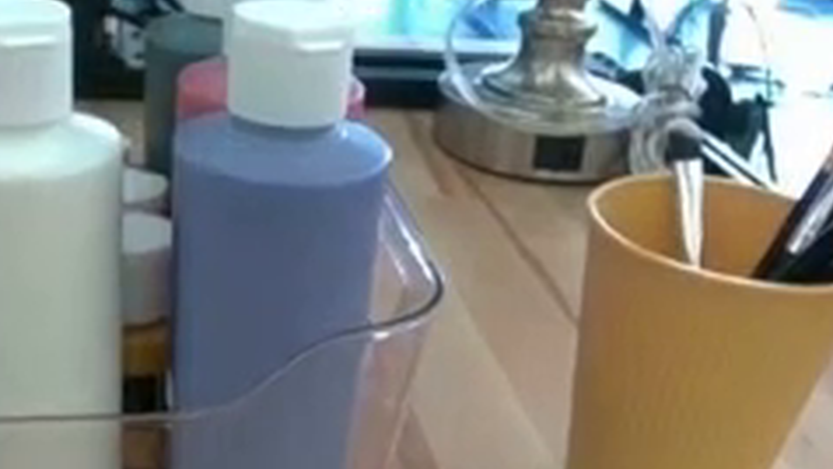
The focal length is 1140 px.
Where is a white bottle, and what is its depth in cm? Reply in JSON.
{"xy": [8, 166], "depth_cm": 22.9}
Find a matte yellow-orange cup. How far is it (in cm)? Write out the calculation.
Location: (708, 344)
Opposite edges: (582, 316), (788, 428)
Apparent size = √((788 - 582)² + (428 - 316)²) = 234 px
Real size ≈ 6.5 cm
Distance from the camera = focal length × real size / apparent size = 1140 × 6.5 / 234 = 31.7 cm
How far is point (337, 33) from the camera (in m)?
0.24
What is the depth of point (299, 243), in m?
0.25
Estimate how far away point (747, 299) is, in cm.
29.0
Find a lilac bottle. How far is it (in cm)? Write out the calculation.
Location: (278, 166)
Opposite edges: (178, 312), (363, 325)
Apparent size = √((363 - 178)² + (325 - 312)²) = 185 px
Real size ≈ 4.3 cm
Distance from the camera = focal length × real size / apparent size = 1140 × 4.3 / 185 = 26.5 cm
